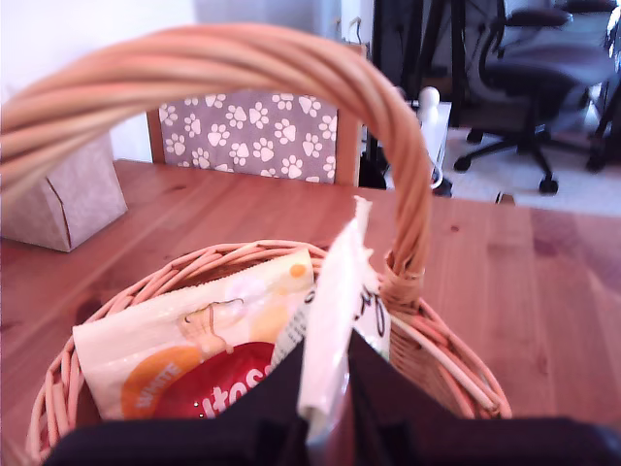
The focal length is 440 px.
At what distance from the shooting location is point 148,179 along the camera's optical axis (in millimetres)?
636

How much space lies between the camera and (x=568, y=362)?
33.5 cm

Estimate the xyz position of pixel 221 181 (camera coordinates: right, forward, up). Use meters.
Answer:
(-0.135, 0.621, 0.081)

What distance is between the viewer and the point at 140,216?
54.7 centimetres

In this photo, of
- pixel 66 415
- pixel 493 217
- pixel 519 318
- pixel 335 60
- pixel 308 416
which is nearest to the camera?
pixel 308 416

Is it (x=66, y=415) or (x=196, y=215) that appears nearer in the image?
(x=66, y=415)

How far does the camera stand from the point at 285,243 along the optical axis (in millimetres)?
264

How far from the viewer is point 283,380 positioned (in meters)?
0.094

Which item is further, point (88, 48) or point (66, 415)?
point (88, 48)

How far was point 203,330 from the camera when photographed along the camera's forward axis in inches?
8.68

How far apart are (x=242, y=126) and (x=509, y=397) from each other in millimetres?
472

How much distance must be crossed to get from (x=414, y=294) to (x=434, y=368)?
3.6cm

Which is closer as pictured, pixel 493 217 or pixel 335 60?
pixel 335 60

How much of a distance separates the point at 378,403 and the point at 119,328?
166 mm

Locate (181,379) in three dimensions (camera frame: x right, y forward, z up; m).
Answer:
(-0.065, 0.211, -0.067)

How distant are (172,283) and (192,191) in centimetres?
37.5

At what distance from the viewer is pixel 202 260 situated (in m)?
0.257

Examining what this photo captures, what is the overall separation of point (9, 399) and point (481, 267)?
41.8cm

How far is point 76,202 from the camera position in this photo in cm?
47.7

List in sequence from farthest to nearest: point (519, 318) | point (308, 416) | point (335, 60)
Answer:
point (519, 318)
point (335, 60)
point (308, 416)

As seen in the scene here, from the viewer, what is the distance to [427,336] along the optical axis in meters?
0.214

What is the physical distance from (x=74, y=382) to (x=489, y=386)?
182 mm

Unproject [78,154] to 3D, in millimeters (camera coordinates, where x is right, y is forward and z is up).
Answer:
(-253, 468, 88)
